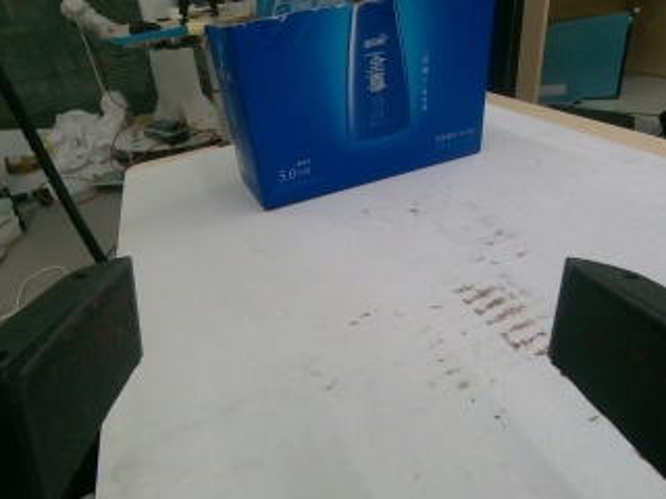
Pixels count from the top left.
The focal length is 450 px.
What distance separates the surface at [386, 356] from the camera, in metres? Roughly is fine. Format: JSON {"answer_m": 0.26}
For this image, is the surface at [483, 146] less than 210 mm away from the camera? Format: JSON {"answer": false}
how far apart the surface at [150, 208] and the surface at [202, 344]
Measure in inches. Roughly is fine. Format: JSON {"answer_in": 10}
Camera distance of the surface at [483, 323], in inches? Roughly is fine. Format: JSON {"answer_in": 11}
